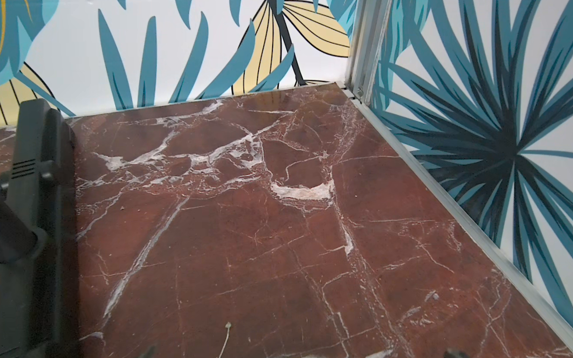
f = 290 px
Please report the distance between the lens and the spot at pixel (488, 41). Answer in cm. I'd say 28.7 cm.
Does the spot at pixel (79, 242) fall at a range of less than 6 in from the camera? No.
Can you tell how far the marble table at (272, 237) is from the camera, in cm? 25.4 cm or so.
